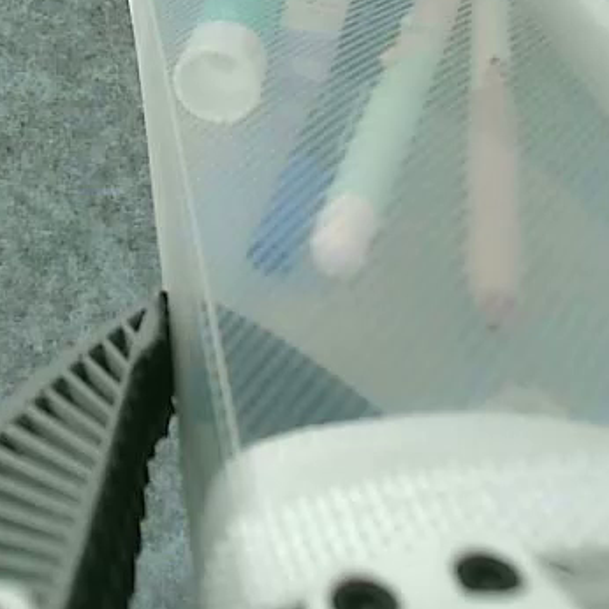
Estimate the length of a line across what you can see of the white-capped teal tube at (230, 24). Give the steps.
True size: about 1.8 cm
Edges: (200, 17), (270, 35)
Size in the image = sqrt((270 - 200)^2 + (35 - 17)^2) = 72 px
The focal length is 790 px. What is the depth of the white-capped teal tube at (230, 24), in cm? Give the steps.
Depth = focal length * true size / size in the image = 790 * 1.8 / 72 = 19.8 cm
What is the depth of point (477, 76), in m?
0.20
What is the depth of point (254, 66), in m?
0.20
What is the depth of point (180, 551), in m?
0.23
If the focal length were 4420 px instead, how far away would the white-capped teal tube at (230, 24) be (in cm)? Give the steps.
Depth = focal length * true size / size in the image = 4420 * 1.8 / 72 = 110.5 cm
